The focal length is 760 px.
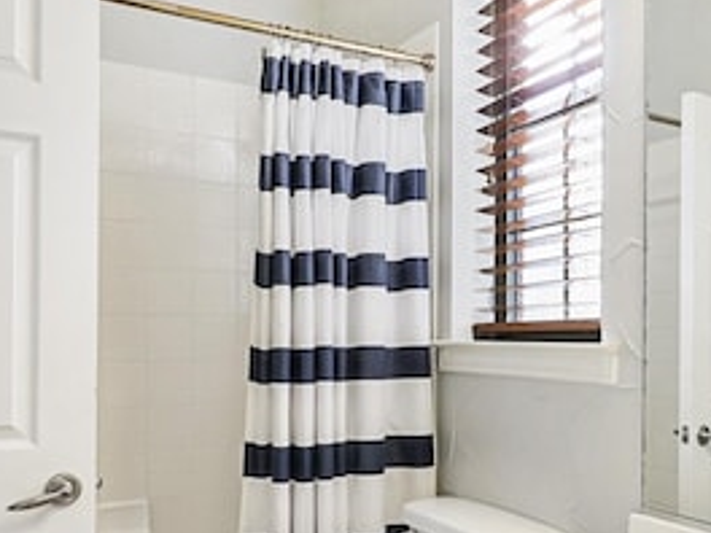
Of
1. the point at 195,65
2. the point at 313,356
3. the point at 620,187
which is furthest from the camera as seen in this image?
the point at 195,65

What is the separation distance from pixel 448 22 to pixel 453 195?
42 cm

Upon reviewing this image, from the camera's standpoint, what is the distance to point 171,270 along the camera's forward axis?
2323 millimetres

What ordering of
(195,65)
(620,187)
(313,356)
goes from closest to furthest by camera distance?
(620,187) < (313,356) < (195,65)

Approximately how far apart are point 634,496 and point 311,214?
94cm

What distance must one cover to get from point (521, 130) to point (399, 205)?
343 millimetres

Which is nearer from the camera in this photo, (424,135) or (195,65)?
(424,135)

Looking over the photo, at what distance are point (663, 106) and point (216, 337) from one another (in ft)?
4.97

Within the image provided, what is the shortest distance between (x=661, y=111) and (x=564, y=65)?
0.40 m

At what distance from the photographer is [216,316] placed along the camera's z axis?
2.37m

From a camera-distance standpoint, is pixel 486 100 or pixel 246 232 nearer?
pixel 486 100

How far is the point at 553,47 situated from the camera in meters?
1.69

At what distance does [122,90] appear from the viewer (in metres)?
2.31

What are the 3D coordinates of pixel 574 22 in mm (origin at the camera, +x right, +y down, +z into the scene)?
(471, -510, 1620)

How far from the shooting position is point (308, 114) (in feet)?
6.01

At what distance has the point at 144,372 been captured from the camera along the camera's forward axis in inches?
89.0

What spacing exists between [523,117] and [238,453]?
4.33ft

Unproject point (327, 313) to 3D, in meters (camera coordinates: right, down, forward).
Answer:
(-0.06, 0.12, 1.79)

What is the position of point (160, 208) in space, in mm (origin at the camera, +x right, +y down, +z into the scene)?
(-567, -162, 2329)

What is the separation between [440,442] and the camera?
1.92 m

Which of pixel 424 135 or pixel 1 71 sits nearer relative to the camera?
pixel 1 71

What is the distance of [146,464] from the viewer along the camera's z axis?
88.1 inches

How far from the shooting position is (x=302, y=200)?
1807 mm
